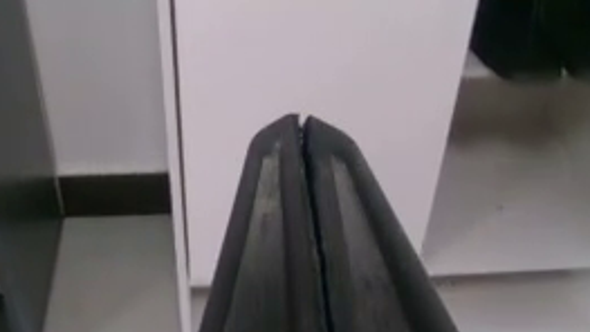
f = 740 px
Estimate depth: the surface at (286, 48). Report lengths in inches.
about 22.0 inches
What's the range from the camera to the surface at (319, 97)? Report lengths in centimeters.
about 59.1 centimeters
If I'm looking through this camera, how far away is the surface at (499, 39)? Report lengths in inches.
about 27.0 inches
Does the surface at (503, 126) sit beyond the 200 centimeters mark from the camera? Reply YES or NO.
NO
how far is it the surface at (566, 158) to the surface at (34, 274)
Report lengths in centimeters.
about 61.3 centimeters
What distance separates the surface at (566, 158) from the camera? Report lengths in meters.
about 0.885 meters
